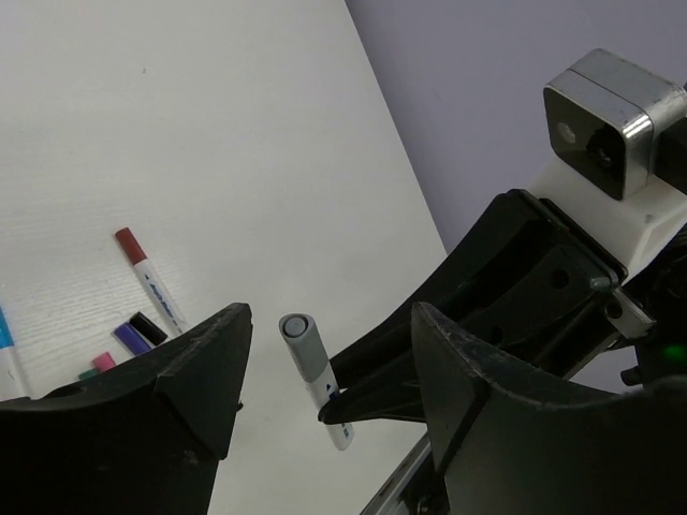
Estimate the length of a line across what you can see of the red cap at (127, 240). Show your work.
Physical size ≈ 3.0 cm
Edges: (120, 229), (140, 261)
Size in the image = √((140 − 120)² + (261 − 229)²) = 38 px
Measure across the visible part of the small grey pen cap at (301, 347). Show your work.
Physical size ≈ 1.1 cm
Edges: (291, 352), (320, 338)
Size in the image = √((320 − 291)² + (352 − 338)²) = 32 px
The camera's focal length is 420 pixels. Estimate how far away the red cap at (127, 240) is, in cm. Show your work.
Depth = focal length × physical size / size in the image = 420 × 3.0 / 38 = 33.2 cm
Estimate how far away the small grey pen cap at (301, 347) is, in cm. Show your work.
Depth = focal length × physical size / size in the image = 420 × 1.1 / 32 = 14.4 cm
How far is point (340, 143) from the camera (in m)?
0.61
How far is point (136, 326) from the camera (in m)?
0.33
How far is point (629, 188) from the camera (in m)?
0.15
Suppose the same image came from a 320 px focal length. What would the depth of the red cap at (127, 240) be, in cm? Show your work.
Depth = focal length × physical size / size in the image = 320 × 3.0 / 38 = 25.3 cm
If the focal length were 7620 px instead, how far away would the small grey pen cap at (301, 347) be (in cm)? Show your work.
Depth = focal length × physical size / size in the image = 7620 × 1.1 / 32 = 261.9 cm
